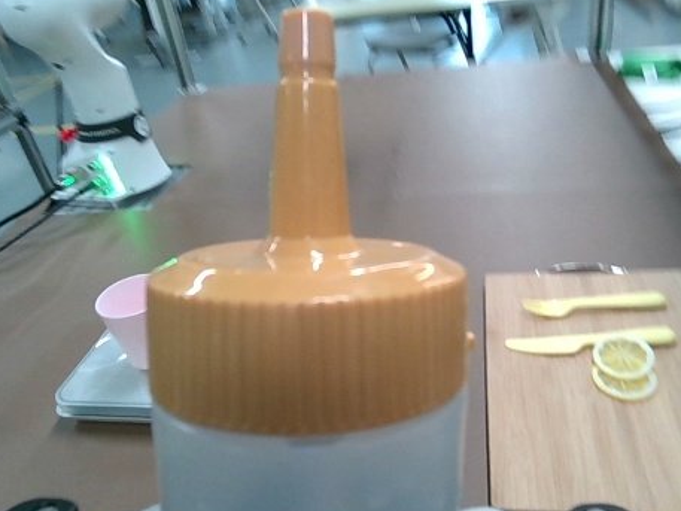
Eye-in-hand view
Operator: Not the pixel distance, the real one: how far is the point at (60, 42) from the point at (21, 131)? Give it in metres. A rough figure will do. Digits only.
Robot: 1.1
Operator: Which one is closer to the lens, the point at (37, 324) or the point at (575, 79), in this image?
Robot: point at (37, 324)
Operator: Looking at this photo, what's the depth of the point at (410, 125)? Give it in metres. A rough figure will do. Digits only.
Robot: 1.3
